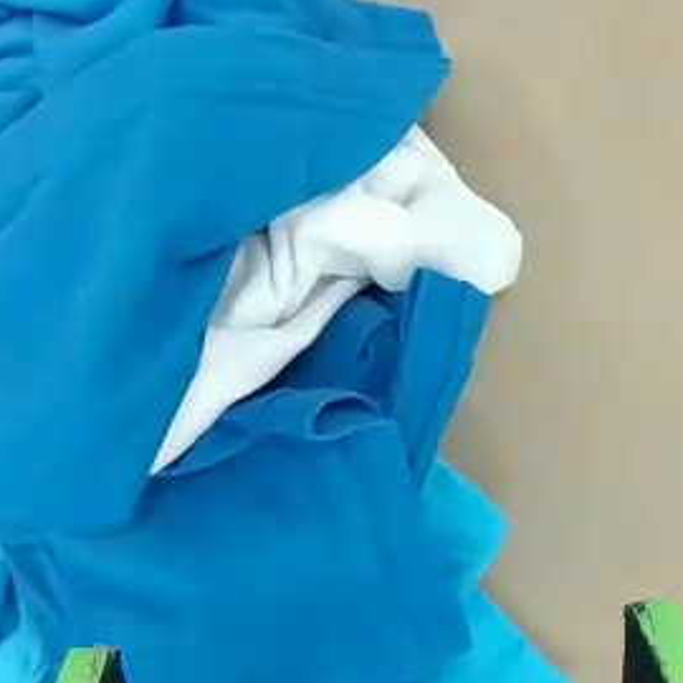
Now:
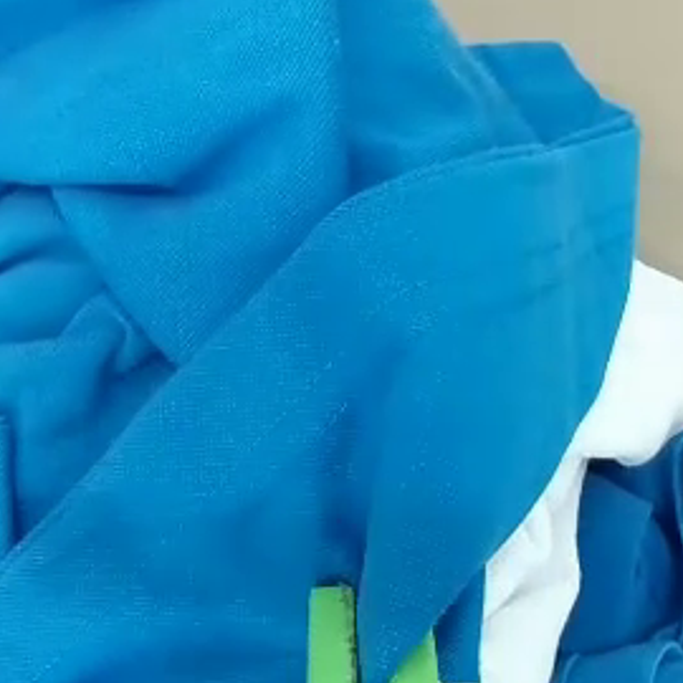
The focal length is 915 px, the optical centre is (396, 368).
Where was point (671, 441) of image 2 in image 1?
[415, 272]
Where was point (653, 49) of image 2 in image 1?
[533, 43]
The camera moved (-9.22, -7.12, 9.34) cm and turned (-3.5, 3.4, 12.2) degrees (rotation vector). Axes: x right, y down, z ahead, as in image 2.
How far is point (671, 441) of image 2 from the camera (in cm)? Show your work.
Same point in image 1: (415, 272)
Lens distortion: too large to triangulate
Depth by eye: about 22.7 cm
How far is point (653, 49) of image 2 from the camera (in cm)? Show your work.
Same point in image 1: (533, 43)
Lens distortion: too large to triangulate
Depth by eye: about 32.0 cm
